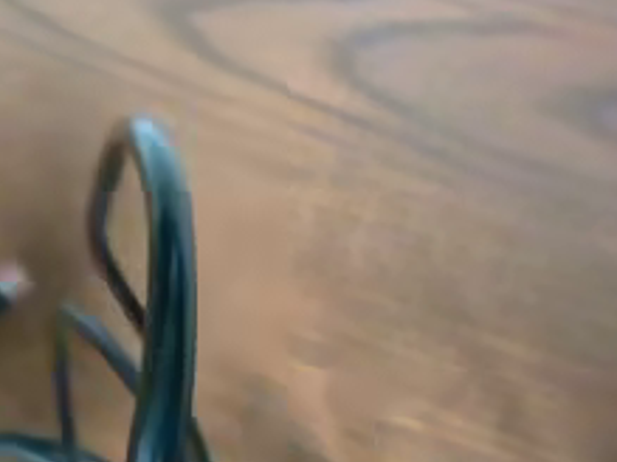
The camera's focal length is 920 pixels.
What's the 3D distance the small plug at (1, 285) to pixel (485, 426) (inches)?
8.4
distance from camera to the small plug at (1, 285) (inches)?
15.7
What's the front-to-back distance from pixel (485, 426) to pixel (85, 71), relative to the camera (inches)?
4.1
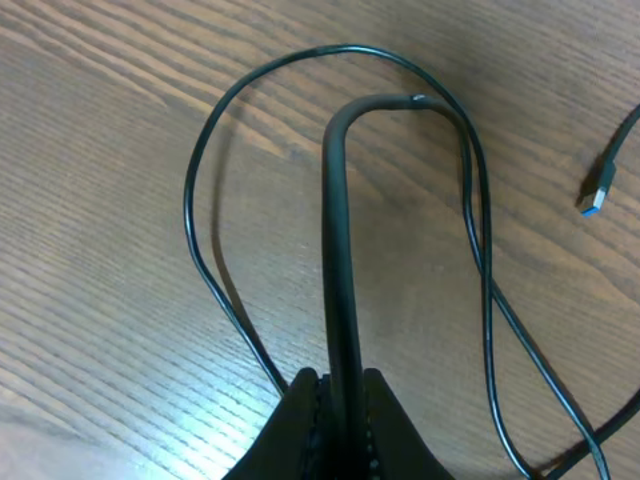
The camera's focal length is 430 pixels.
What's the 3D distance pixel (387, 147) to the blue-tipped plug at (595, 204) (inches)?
4.8
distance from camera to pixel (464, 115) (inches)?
9.8
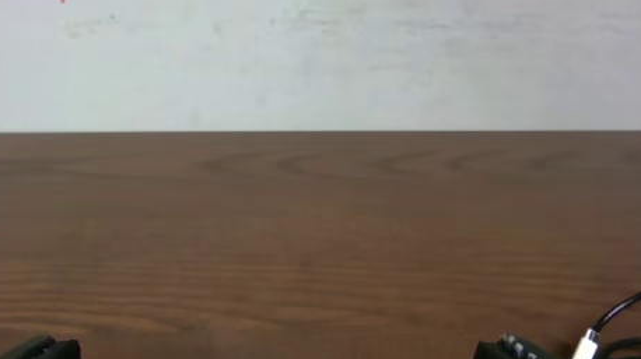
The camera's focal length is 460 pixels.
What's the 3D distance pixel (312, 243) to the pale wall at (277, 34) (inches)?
11.4
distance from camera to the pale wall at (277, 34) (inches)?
22.3
